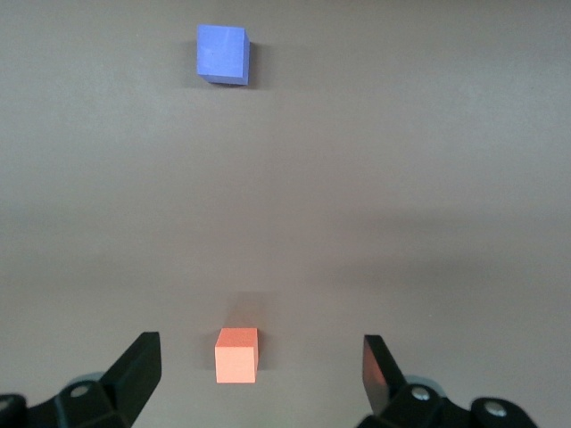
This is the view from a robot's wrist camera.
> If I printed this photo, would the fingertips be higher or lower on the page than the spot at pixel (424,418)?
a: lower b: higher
b
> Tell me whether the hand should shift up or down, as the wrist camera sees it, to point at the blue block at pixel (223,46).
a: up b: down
a
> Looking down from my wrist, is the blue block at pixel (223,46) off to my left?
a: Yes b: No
a
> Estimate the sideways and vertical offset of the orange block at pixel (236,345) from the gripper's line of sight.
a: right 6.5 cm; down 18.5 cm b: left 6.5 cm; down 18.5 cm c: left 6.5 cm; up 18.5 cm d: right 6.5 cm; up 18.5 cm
b
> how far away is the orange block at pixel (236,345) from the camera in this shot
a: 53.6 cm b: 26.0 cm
a
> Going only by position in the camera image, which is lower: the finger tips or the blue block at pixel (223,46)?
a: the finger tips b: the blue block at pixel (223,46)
a
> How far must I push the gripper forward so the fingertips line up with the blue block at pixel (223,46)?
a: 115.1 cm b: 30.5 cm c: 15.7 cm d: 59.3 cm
b
